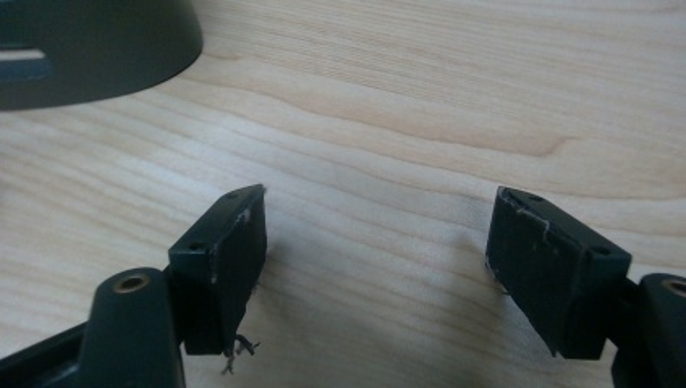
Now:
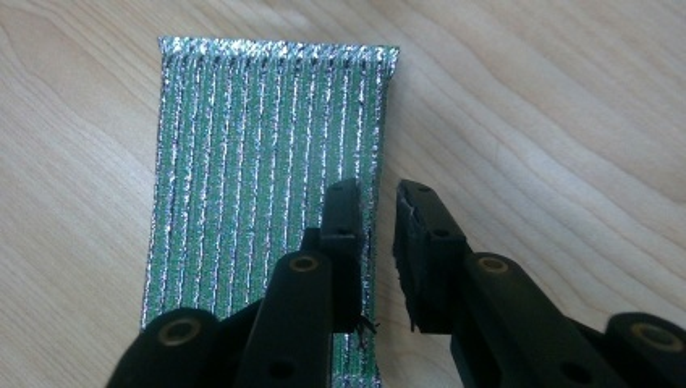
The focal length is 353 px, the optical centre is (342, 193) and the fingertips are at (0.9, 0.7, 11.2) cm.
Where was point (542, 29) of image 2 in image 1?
[336, 63]
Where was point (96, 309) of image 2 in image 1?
out of view
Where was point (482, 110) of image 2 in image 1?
[305, 142]
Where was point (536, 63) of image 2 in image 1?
[342, 88]
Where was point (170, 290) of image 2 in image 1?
out of view
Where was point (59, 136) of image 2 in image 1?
out of view
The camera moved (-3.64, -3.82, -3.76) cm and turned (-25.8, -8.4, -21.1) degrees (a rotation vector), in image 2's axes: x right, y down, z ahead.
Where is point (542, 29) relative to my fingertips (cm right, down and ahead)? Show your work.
Same point in image 1: (336, 63)
Lens distortion: small
Corrected for the turn = (336, 63) rotated by (25.8, 8.4, 21.1) degrees = (497, -153)
Shift in y = -153 − 29 = -182 px
Pixels from centre = -153 − 193 = -346 px
Depth = (focal length × move down − pixels from centre × move ahead) ÷ shift = (353 × (-3.82) − (-346) × (-3.76)) ÷ (-182) = (-1348.46 − 1300.96) ÷ (-182) = -2649.42 ÷ (-182) = 14.6 cm
Right of the camera ≈ 8.4 cm
Down from the camera ≈ -6.9 cm
Offset = (right, down, depth) − fingertips = (8.4, -6.9, 14.6) − (0.9, 0.7, 11.2) = (7.5, -7.6, 3.4) cm
Between the fingers? no
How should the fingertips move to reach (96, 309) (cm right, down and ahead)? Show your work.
Same point in image 1: out of view, so can't triangulate
Estimated depth ≈ 14.7 cm
Right of the camera ≈ -10.4 cm
Down from the camera ≈ 4.9 cm
Offset = (right, down, depth) − fingertips = (-10.4, 4.9, 14.7) − (0.9, 0.7, 11.2) = (-11.3, 4.2, 3.5) cm
Between the fingers? no
